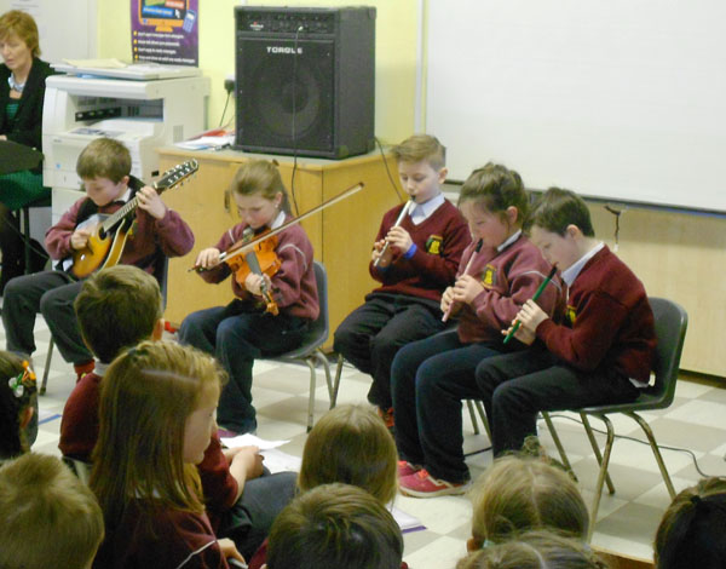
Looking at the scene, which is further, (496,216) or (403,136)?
(403,136)

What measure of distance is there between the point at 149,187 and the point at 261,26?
93 centimetres

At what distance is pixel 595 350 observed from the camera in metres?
2.81

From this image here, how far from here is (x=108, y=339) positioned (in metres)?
2.42

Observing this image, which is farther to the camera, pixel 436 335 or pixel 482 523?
pixel 436 335

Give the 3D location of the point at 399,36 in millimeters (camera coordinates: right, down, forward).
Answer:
(154, -1031, 4578)

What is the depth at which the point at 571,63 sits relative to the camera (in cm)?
415

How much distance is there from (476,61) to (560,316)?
1.63 meters

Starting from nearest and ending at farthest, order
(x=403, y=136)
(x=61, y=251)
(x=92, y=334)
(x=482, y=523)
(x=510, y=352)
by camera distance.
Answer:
(x=482, y=523) → (x=92, y=334) → (x=510, y=352) → (x=61, y=251) → (x=403, y=136)

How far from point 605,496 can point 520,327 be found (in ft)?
1.97

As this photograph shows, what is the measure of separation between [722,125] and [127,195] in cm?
213

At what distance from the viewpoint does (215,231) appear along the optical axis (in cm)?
447

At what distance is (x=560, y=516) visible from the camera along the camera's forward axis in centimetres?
159

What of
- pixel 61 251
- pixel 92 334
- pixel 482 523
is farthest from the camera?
pixel 61 251

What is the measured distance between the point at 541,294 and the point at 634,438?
33.0 inches

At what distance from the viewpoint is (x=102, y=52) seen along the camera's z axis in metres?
5.50

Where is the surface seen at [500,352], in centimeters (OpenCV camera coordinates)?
(39, 20, 316)

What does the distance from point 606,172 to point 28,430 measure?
8.41 feet

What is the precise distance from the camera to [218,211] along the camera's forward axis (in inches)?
176

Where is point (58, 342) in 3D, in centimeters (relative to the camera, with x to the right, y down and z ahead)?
(-106, 20, 381)

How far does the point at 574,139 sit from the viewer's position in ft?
13.8

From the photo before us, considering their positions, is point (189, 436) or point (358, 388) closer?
point (189, 436)

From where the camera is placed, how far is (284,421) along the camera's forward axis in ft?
12.3
